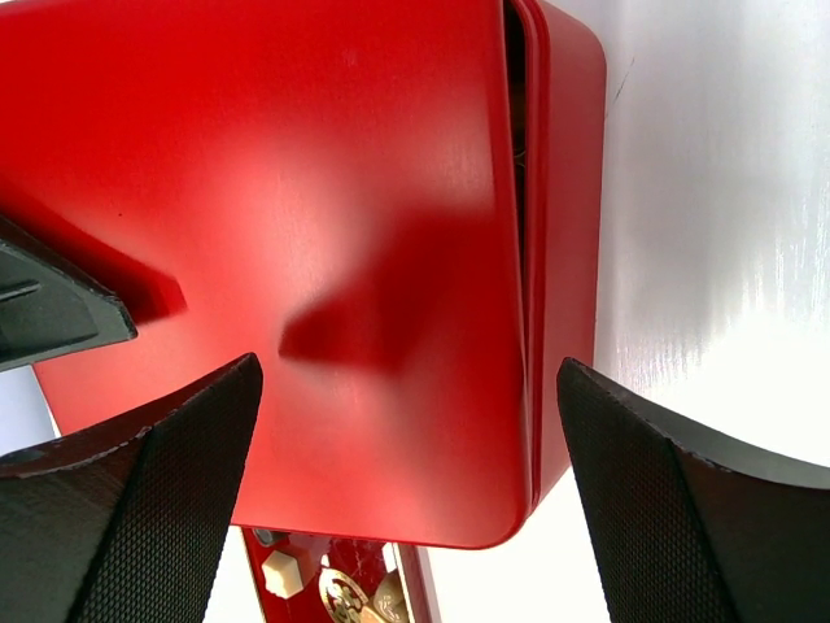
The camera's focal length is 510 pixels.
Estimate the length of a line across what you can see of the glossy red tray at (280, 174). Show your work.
Actual size ≈ 17.3 cm
Opposite edges: (90, 273), (595, 273)
Size in pixels = 595 - 90 = 505 px
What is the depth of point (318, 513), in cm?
17.4
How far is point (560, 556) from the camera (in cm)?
23.8
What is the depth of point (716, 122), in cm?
16.3
